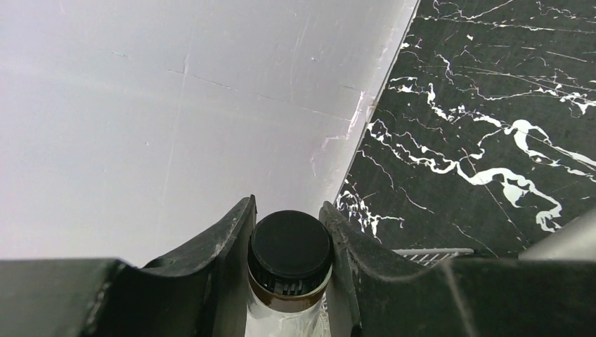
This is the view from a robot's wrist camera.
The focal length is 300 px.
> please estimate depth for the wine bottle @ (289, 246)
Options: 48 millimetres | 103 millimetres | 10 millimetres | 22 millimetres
103 millimetres
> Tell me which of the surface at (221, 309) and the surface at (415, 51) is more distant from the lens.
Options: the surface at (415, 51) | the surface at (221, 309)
the surface at (415, 51)
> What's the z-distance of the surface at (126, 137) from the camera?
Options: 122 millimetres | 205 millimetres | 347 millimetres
347 millimetres
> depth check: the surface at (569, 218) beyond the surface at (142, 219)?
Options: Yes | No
No
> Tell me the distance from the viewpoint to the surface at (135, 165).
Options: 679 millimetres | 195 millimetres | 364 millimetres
364 millimetres
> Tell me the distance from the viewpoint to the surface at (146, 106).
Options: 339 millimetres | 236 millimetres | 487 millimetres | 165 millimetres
339 millimetres
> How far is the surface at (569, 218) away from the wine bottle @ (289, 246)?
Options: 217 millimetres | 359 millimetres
217 millimetres
